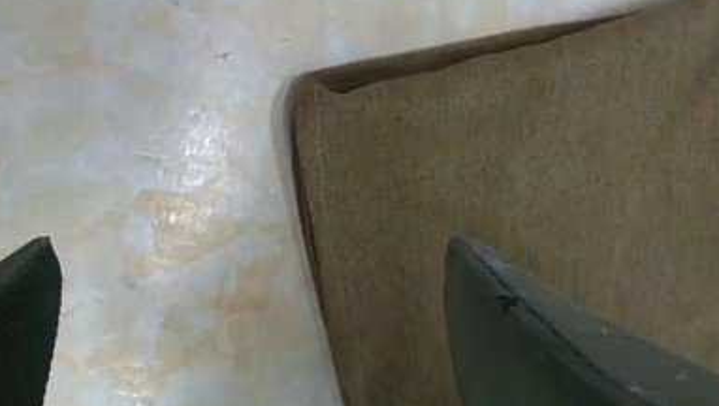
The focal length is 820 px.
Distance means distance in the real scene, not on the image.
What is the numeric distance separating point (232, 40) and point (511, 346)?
0.588ft

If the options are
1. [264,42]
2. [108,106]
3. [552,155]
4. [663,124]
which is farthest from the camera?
[663,124]

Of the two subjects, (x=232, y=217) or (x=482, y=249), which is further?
(x=232, y=217)

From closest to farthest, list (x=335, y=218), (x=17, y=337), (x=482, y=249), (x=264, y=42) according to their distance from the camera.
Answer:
(x=17, y=337)
(x=482, y=249)
(x=264, y=42)
(x=335, y=218)

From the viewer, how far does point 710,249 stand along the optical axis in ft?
1.44

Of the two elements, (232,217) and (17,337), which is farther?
(232,217)

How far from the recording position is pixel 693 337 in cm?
44.6

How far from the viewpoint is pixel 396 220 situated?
0.32 meters

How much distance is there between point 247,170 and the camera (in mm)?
279

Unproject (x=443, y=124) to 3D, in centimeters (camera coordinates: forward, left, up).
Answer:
(31.7, -3.1, 3.0)

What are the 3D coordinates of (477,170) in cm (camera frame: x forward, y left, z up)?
(33.3, -4.5, 1.4)

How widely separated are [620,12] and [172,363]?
0.24m

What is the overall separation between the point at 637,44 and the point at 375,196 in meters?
0.14

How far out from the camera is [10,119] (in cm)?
23.0

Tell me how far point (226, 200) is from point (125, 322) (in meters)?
0.05

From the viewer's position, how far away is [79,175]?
0.25 meters

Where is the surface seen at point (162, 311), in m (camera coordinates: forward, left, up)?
(0.273, 0.067, -0.037)

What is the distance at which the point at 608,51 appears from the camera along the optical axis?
0.36 meters

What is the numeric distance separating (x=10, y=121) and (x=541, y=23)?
0.707 feet

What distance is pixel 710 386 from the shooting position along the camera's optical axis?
8.9 centimetres

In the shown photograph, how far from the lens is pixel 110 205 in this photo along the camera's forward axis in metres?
0.25

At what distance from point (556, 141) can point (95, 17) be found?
201 mm
